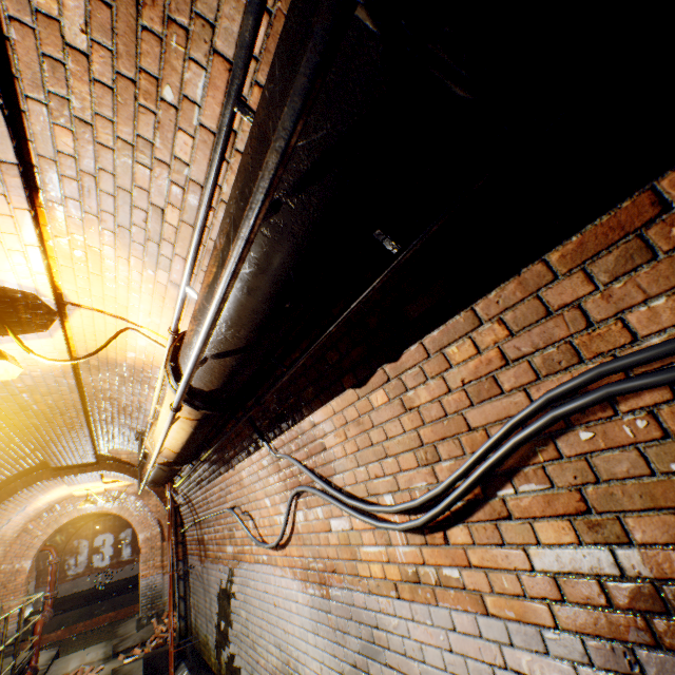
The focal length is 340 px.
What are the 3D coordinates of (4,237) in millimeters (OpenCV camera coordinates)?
(-2037, -610, 2066)

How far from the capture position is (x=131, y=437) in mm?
6266

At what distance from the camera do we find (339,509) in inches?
96.2

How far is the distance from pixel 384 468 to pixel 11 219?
263 cm

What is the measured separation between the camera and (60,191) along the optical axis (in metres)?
1.97

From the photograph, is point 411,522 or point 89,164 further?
point 89,164

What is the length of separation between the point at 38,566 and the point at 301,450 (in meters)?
29.1

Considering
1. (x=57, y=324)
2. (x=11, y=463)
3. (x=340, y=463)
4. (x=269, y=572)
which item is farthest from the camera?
(x=11, y=463)

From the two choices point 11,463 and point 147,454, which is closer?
point 147,454

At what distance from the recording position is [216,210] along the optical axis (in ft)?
6.27

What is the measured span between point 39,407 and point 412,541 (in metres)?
5.01

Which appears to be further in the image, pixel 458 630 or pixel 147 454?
pixel 147 454

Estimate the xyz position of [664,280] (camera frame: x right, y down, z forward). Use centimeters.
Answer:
(91, -16, 94)

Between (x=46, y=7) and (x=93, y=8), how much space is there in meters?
0.18

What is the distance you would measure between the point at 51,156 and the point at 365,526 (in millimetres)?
2806

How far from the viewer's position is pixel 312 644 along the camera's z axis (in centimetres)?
281

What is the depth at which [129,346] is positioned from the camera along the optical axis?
3.46 meters

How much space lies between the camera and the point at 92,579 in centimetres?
2195

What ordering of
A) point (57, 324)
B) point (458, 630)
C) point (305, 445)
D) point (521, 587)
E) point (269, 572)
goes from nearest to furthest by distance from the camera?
point (521, 587)
point (458, 630)
point (305, 445)
point (57, 324)
point (269, 572)

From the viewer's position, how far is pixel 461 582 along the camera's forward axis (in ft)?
5.21

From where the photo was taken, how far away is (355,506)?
2.27 m

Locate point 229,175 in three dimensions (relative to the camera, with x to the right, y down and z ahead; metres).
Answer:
(-0.55, -0.83, 1.73)

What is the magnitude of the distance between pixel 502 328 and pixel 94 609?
1127 inches
